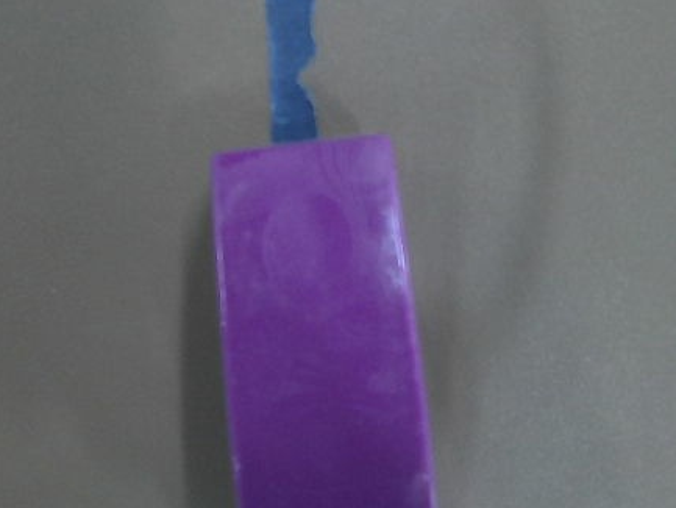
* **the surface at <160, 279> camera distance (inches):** 5.9
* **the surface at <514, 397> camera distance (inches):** 6.2
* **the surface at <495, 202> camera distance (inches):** 6.0
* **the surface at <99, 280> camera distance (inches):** 5.9
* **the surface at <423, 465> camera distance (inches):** 4.9
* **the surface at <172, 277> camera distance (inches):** 5.9
